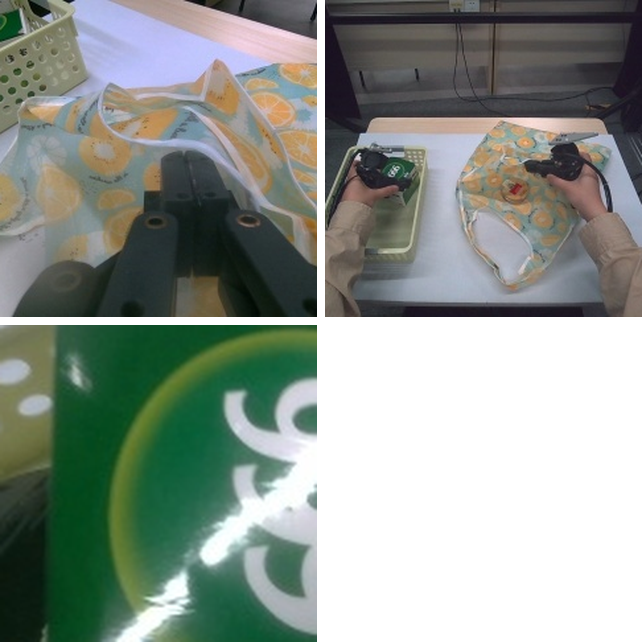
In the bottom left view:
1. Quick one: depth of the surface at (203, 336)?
approximately 8.5 cm
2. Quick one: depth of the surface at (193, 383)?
approximately 8.2 cm
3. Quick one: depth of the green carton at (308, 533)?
approximately 7.2 cm
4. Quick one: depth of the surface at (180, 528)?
approximately 7.5 cm
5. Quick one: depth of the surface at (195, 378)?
approximately 8.2 cm
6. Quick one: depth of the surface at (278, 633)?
approximately 6.9 cm
